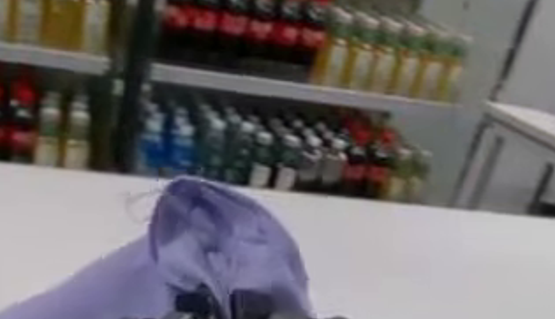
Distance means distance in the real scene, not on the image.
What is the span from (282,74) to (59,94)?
573 millimetres

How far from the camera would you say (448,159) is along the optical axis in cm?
178.1

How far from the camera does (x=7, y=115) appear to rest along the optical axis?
4.134 ft

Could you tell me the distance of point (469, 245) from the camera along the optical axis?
26.21 inches

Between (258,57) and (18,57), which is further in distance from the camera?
(258,57)

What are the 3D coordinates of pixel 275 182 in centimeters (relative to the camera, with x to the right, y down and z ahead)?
(-1.0, 6.1, 157.8)

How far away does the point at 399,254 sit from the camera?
599 millimetres

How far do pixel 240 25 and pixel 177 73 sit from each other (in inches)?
7.80

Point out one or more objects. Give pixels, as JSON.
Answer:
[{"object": "cloth", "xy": [214, 240]}]

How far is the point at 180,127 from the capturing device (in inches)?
56.86

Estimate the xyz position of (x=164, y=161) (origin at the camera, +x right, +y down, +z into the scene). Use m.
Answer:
(-0.286, 0.004, 1.435)

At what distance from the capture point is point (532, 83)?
2.593m

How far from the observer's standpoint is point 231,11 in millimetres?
1379

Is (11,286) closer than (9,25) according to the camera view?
Yes

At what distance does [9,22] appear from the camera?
119.0cm

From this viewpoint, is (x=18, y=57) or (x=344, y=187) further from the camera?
(x=344, y=187)

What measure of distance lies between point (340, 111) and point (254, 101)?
0.885 feet

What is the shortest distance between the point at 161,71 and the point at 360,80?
1.787 ft
